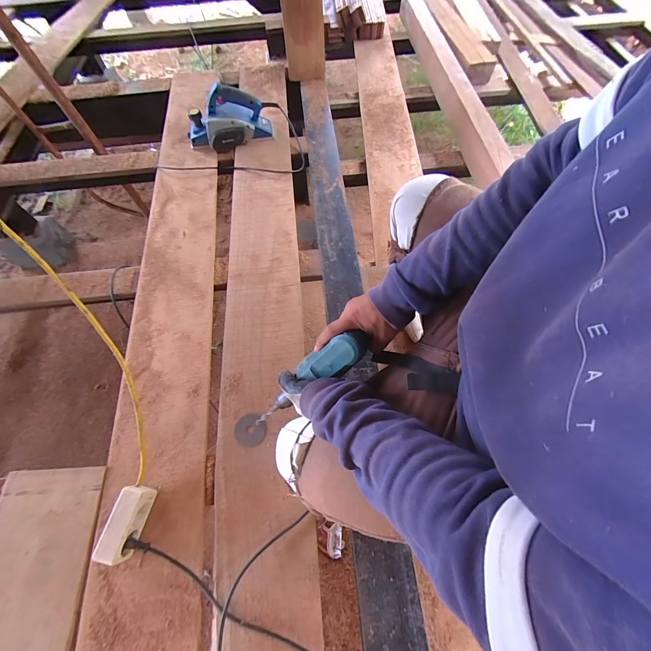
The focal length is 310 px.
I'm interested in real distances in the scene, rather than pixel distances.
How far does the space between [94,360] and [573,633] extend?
222.1 centimetres

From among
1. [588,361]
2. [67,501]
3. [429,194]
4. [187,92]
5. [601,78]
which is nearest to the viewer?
[588,361]

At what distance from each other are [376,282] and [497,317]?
599mm

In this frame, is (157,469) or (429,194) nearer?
(429,194)

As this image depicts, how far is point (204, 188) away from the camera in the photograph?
3.170 ft

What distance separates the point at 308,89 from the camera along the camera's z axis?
1.236 metres

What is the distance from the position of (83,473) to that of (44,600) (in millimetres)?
197

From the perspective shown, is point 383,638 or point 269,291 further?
point 269,291

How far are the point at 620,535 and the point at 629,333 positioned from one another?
3.75 inches

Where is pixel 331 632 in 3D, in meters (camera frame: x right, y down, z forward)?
(0.021, 1.027, 1.034)

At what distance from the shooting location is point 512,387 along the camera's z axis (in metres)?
0.236

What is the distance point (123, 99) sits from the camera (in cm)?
145.0

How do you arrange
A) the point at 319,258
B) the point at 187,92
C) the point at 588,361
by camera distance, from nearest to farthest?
the point at 588,361
the point at 319,258
the point at 187,92

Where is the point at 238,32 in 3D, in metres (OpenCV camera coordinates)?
(-0.458, -1.550, 1.638)

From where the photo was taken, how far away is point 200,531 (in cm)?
54.9

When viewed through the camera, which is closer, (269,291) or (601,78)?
(269,291)

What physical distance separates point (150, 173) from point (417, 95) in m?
1.198

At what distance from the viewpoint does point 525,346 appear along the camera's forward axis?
0.239 metres

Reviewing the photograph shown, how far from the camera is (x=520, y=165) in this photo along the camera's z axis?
0.347 m

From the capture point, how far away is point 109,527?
0.514 m

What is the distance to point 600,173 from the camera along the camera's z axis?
0.693 ft

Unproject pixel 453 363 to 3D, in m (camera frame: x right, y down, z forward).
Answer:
(0.175, 0.052, 0.423)

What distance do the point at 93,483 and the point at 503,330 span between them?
0.752 metres
